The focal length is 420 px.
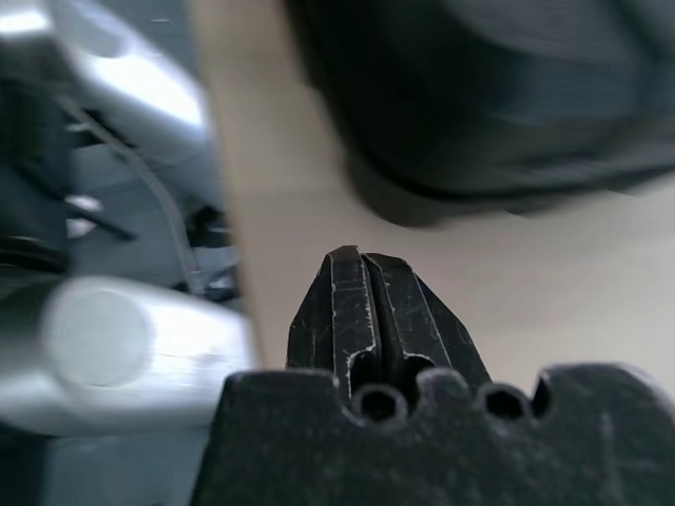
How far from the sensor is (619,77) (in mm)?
146

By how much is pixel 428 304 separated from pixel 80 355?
23.9 cm

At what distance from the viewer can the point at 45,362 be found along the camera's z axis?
22.8 cm

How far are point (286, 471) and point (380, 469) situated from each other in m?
0.011

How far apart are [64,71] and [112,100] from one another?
0.133ft

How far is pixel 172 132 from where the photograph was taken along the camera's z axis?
0.407 metres

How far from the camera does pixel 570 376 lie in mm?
62

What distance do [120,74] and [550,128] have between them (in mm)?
355

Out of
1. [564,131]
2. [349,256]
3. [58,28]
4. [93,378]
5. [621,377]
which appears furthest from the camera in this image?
[58,28]

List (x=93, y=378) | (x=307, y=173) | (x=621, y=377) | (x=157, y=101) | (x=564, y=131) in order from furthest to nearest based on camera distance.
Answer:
(x=157, y=101) > (x=93, y=378) > (x=307, y=173) > (x=564, y=131) > (x=621, y=377)

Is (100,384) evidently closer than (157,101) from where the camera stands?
Yes

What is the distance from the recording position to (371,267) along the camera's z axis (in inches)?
3.32

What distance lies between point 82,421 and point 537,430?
270 millimetres

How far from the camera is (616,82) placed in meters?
0.145

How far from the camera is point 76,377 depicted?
0.771 ft

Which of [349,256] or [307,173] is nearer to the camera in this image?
[349,256]

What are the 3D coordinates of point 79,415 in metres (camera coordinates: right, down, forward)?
(-0.149, 0.098, 0.240)

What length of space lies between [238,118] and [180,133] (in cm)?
23.3

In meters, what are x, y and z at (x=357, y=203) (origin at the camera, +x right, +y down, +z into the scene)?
(0.010, -0.021, 0.197)

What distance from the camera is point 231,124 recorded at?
0.208 meters

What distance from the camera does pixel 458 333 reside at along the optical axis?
0.228ft

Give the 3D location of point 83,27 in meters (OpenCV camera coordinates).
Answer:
(-0.203, -0.178, 0.334)

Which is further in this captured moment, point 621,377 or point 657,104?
point 657,104
